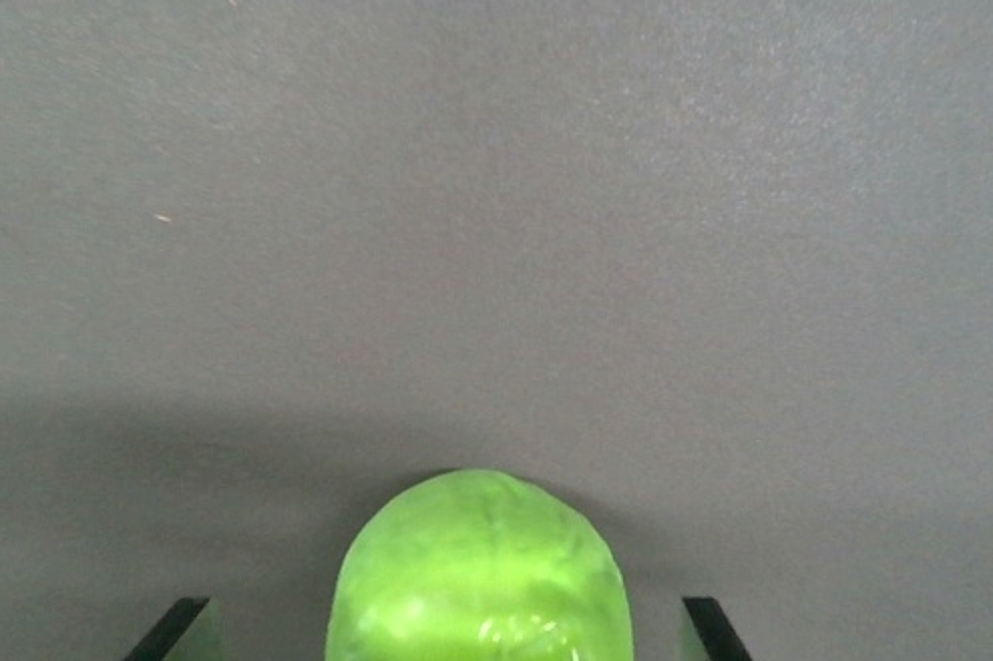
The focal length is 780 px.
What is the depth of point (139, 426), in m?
0.220
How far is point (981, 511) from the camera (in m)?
0.222
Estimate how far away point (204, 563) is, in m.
0.224
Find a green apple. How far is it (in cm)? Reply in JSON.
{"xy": [481, 639], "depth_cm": 15.7}
